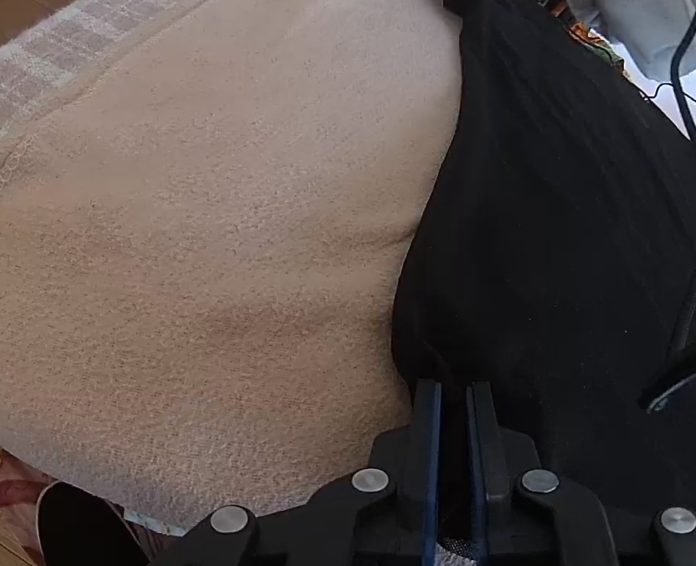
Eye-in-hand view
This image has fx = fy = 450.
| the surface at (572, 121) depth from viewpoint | 28 cm |
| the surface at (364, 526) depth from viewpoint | 7 cm |
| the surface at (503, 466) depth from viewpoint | 8 cm |
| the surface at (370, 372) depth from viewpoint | 13 cm |
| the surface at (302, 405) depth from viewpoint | 12 cm |
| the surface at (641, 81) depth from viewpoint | 53 cm |
